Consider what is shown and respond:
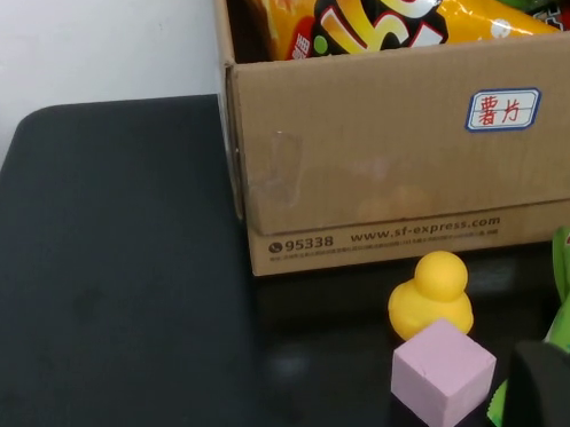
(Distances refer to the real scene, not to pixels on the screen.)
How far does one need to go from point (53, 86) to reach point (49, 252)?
0.655ft

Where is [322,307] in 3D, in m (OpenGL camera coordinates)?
(0.023, -0.058, -0.424)

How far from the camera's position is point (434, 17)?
1.167 feet

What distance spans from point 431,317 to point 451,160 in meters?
0.090

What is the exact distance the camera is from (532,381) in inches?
3.85

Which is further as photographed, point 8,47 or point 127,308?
point 8,47

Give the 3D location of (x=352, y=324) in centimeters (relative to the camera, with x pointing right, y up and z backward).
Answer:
(4.0, -6.7, -41.3)

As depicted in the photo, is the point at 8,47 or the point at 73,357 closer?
the point at 73,357

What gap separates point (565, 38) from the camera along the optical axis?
34.9 centimetres

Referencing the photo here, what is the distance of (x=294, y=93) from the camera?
0.348 m

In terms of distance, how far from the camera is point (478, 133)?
378 millimetres

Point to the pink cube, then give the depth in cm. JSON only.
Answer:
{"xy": [444, 373], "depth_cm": 34.8}

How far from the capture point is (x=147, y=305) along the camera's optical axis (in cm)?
43.1

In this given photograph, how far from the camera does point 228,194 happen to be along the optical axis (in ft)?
1.683

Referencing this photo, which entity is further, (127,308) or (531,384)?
(127,308)

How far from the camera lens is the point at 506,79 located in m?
0.358

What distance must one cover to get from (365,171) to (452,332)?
10.0 centimetres

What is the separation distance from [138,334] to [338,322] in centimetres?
12.0
